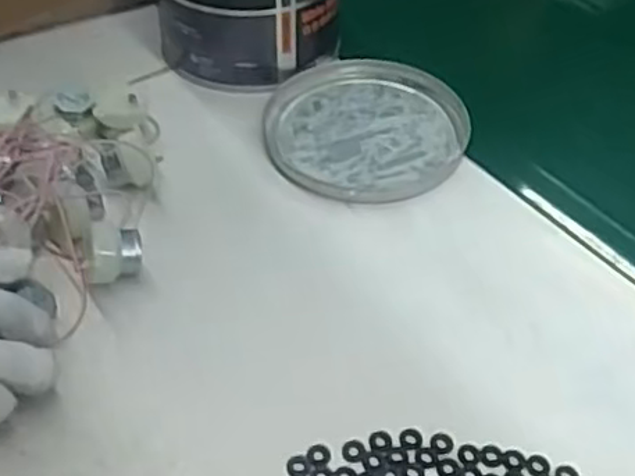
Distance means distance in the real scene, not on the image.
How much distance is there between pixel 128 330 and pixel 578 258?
0.247 m

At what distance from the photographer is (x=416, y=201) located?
487 mm

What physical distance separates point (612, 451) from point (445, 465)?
78mm

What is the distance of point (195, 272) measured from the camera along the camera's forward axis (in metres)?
0.460

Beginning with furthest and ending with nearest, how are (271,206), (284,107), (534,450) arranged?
1. (284,107)
2. (271,206)
3. (534,450)

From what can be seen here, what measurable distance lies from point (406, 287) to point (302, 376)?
7.4 cm

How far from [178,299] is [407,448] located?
0.148 meters

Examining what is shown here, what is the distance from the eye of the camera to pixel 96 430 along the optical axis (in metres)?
0.390

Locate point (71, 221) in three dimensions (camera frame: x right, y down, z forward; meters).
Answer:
(-0.130, -0.009, 0.447)

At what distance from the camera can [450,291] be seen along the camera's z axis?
1.432 feet

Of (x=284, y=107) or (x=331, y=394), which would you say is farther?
(x=284, y=107)

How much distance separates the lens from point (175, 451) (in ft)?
1.259

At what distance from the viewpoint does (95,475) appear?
372 mm

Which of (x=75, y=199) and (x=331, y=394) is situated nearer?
(x=331, y=394)

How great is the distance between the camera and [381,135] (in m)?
0.531

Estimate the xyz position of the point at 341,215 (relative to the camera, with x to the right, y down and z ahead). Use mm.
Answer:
(14, -14, 481)

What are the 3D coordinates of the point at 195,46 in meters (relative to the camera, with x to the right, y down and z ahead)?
(-0.080, -0.126, 0.545)

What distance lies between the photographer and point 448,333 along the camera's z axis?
42.0 centimetres

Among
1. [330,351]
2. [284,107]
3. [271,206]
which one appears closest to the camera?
[330,351]

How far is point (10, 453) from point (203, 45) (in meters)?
0.280

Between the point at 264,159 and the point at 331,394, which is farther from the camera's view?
the point at 264,159

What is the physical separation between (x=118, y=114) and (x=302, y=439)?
23.6cm

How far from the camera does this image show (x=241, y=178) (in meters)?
0.503
